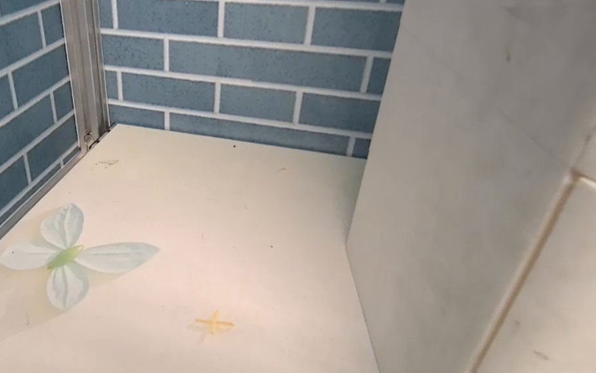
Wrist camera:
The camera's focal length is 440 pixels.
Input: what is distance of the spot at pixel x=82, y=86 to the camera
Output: 46.8 cm
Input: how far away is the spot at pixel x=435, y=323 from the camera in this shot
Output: 21.4 cm
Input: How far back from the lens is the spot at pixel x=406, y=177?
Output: 25.8 cm
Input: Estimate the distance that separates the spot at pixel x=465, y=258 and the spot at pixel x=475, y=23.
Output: 8.7 cm
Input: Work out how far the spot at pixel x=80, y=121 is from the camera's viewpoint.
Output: 48.7 cm
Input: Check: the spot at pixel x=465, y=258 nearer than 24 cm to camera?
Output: Yes
